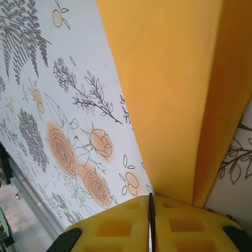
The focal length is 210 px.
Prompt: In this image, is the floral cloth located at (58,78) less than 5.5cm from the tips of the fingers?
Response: No

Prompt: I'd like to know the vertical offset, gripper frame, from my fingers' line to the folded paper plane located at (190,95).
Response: Up 5.4cm

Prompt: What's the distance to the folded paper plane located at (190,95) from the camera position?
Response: 6.0cm

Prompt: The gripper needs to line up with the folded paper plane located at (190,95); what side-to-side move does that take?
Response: Right 1.1cm

